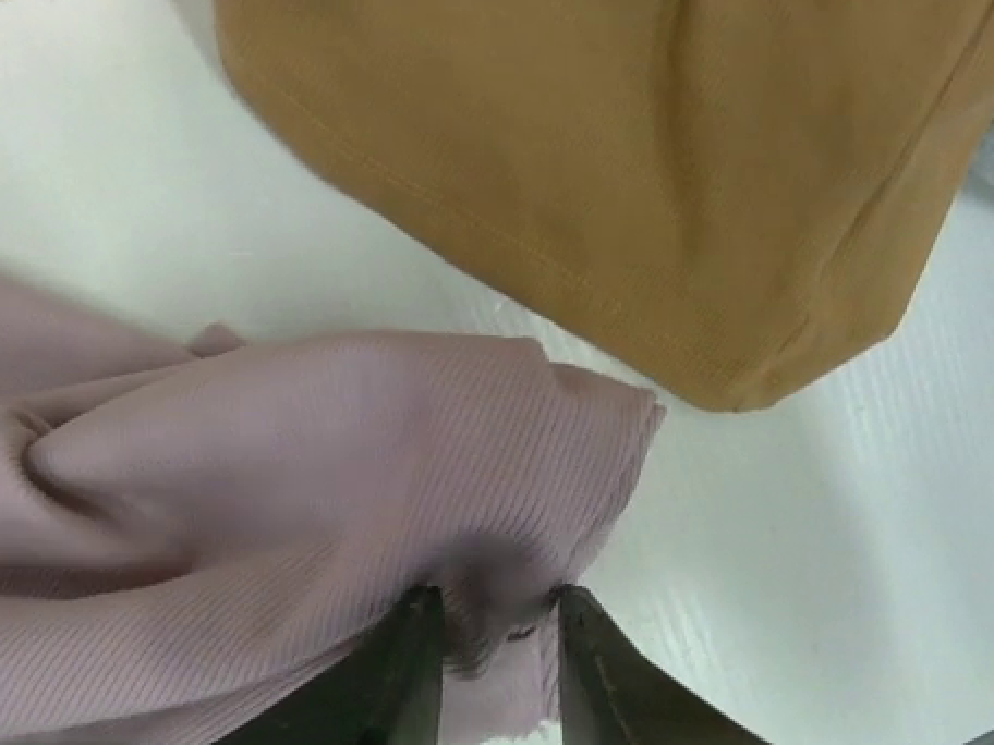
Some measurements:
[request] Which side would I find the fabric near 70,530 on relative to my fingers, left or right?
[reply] left
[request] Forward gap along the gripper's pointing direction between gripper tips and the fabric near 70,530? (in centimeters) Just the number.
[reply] 2
